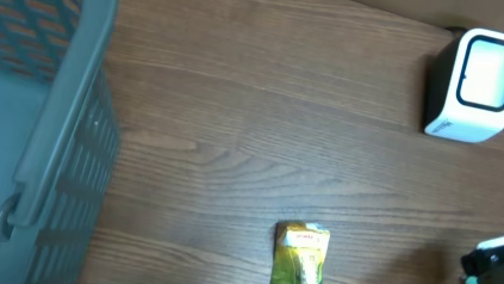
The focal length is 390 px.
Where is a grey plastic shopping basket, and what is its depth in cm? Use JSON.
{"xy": [0, 135], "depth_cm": 42.3}
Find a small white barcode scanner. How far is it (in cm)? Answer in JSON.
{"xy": [474, 73], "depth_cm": 46.6}
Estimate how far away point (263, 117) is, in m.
0.492
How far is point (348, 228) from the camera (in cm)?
48.5
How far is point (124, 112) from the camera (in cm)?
46.5
